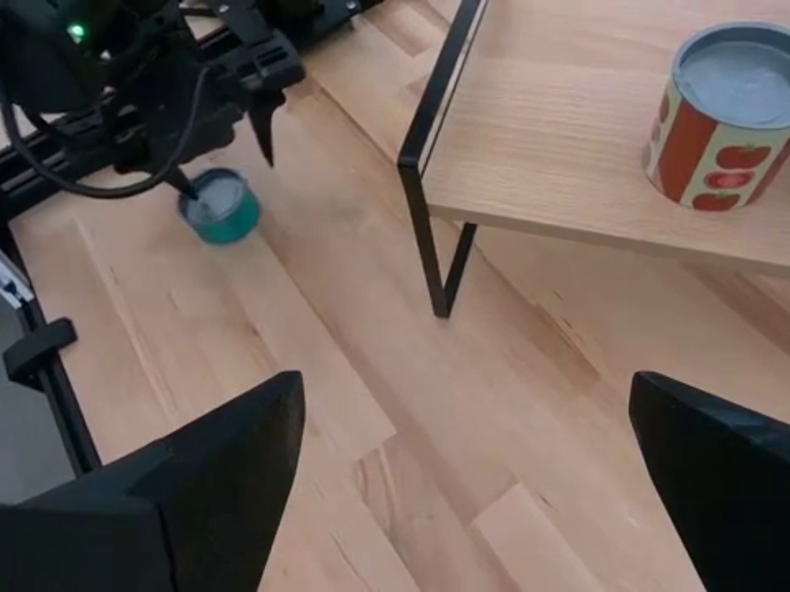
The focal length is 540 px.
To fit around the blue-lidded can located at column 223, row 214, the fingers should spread 2.3 inches.
